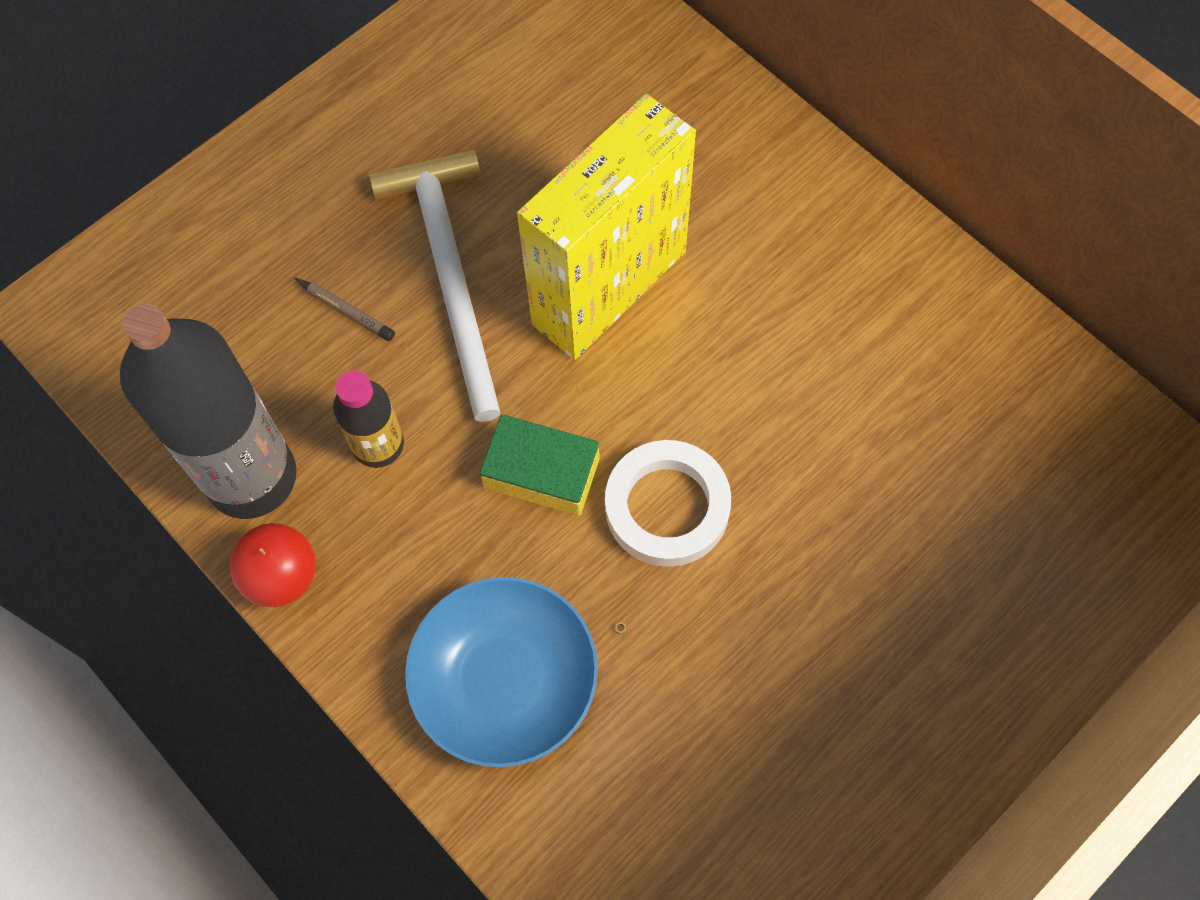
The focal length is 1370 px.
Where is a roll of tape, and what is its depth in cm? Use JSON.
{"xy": [671, 460], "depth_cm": 126.7}
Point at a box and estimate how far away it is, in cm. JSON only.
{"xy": [608, 225], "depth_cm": 117.4}
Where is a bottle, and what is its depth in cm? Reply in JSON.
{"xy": [205, 412], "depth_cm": 106.9}
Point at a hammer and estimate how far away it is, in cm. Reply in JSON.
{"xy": [447, 263], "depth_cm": 134.7}
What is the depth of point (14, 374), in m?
2.274
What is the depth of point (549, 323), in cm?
130.6
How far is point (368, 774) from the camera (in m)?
2.016
